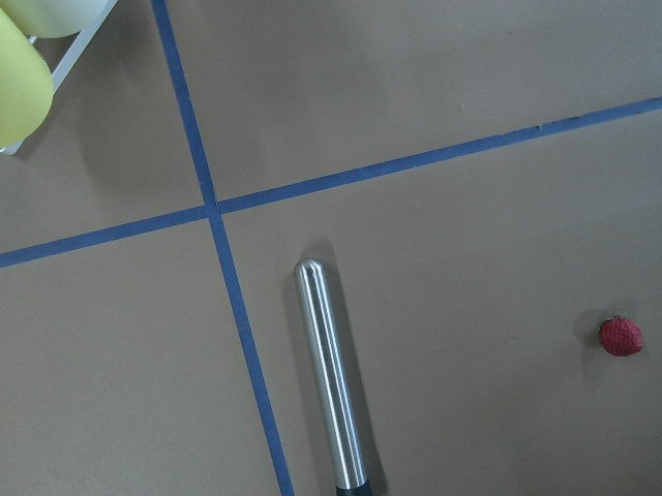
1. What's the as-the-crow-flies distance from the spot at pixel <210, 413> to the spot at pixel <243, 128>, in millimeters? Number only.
217
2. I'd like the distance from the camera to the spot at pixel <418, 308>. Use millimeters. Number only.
379
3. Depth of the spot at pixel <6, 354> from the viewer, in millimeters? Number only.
348
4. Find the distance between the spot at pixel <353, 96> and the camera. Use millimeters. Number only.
367
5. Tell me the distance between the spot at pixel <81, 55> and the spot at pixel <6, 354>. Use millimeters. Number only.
224
